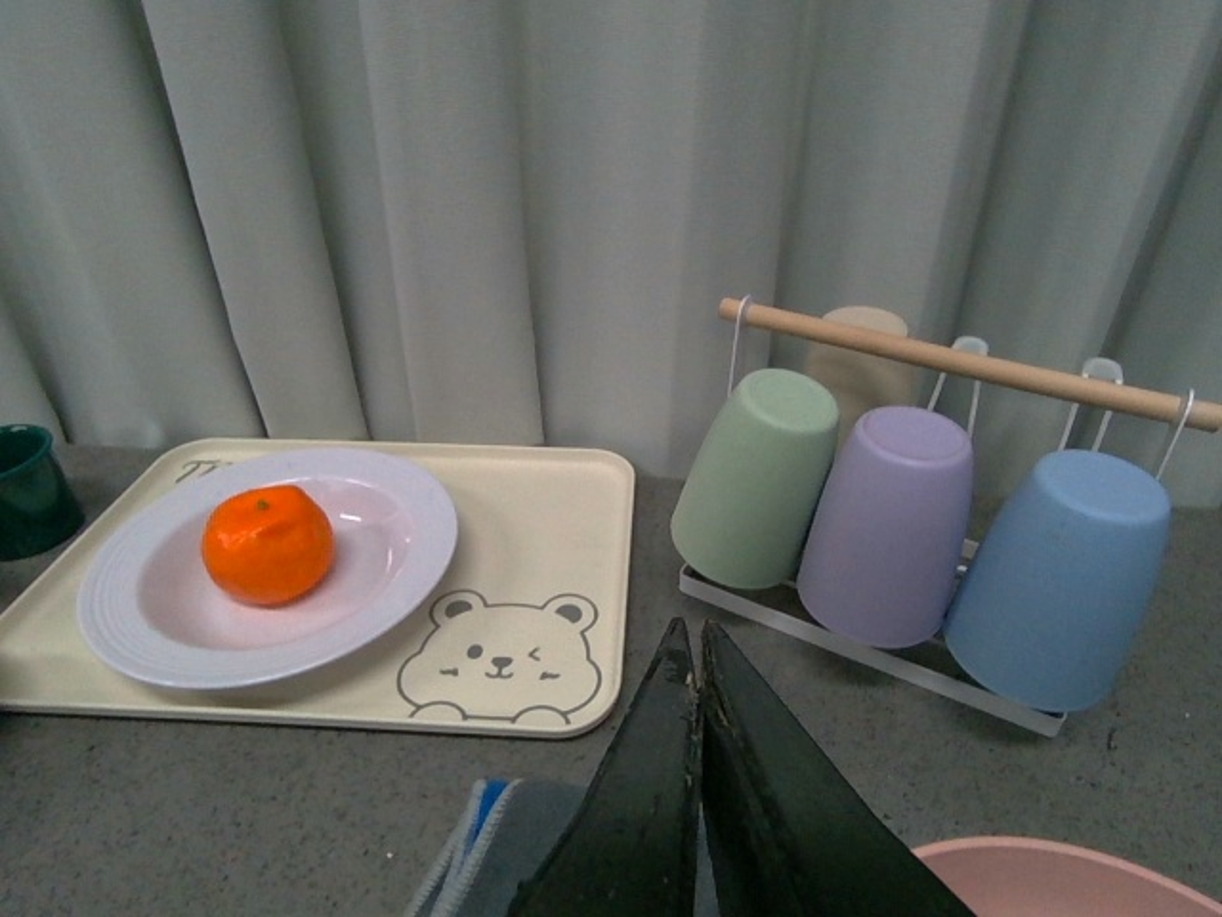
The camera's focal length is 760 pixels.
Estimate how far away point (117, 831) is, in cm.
35.8
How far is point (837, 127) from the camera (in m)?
0.491
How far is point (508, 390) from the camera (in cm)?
59.2
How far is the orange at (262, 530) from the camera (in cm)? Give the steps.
Actual span ~ 7.2 cm
Edges: (249, 492), (286, 601)
Apparent span = sqrt((286 - 249)**2 + (601 - 492)**2) = 115 px
Depth = focal length * actual span / apparent span = 760 * 7.2 / 115 = 47.6 cm
